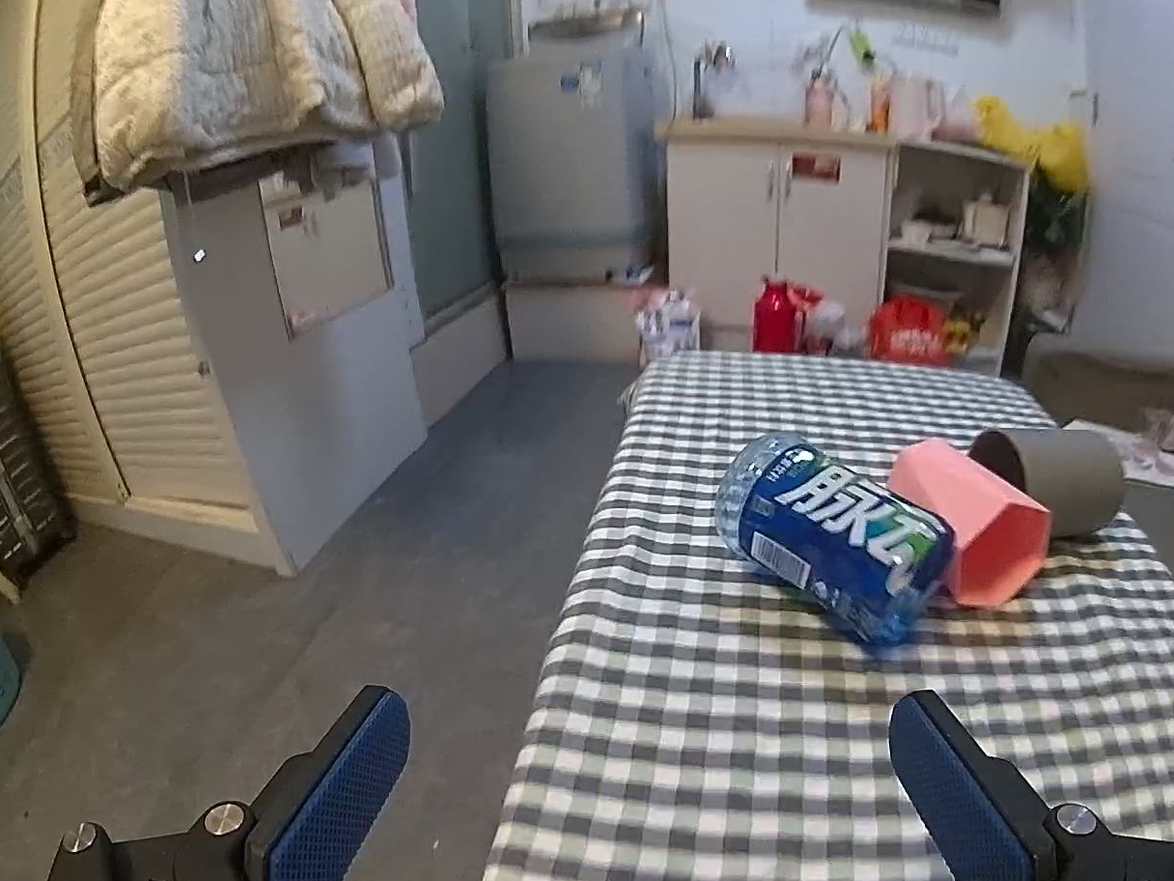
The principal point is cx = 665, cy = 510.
> Hey, could you tell me where the blue labelled bottle sits relative to the gripper camera? Give me x, y, z in cm, with the axes defined as x right, y down, z forward.
[9.4, 1.2, 24.1]
